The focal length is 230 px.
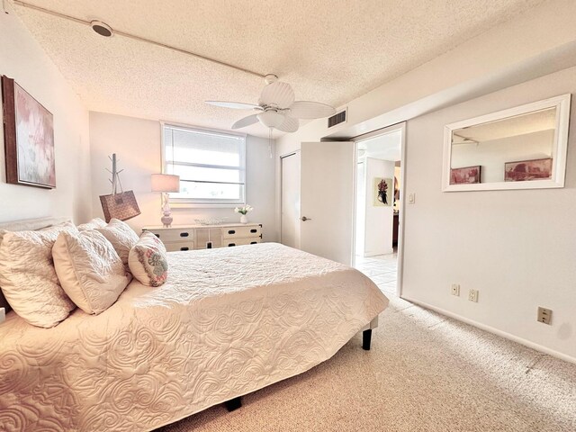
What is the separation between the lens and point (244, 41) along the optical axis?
6.07ft

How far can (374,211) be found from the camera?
17.3ft

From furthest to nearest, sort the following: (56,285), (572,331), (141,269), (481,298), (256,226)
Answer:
(256,226), (481,298), (572,331), (141,269), (56,285)

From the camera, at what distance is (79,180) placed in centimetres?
286

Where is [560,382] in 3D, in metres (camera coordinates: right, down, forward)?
(1.76, 1.08, 1.50)

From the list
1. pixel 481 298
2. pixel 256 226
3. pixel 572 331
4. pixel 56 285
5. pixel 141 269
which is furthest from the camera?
pixel 256 226

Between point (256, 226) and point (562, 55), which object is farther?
point (256, 226)

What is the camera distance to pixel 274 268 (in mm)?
1766

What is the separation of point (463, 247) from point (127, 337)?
9.04 feet

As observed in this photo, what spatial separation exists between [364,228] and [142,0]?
4.82 metres

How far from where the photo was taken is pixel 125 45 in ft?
6.24

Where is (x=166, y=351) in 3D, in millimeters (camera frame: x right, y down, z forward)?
(-567, 629, 1077)

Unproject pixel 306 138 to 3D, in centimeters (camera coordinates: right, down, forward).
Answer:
(31, -130, 386)

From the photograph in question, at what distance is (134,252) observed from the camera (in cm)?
138

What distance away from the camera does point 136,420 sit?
3.35 ft

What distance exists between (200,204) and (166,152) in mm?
969

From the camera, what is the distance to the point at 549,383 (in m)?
1.49

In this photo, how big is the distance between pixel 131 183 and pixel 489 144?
443 centimetres

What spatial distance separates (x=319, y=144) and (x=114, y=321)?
3100 mm

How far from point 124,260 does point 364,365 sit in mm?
1776

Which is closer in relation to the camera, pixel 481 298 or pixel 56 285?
pixel 56 285

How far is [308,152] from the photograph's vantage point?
3443mm
